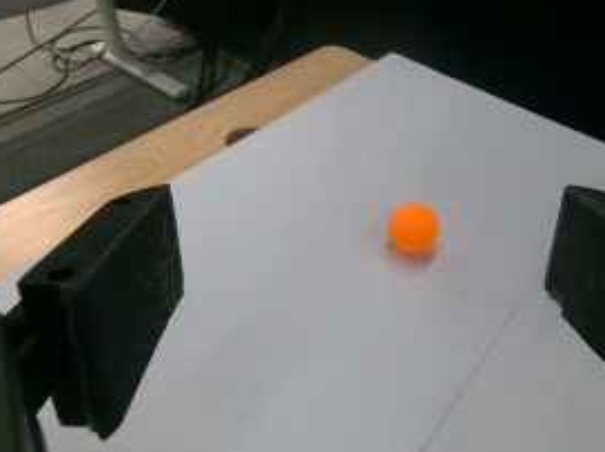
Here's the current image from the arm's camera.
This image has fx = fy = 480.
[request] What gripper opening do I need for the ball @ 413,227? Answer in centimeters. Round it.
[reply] Close to 4cm.
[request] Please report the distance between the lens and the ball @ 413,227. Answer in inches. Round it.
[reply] Roughly 14in.
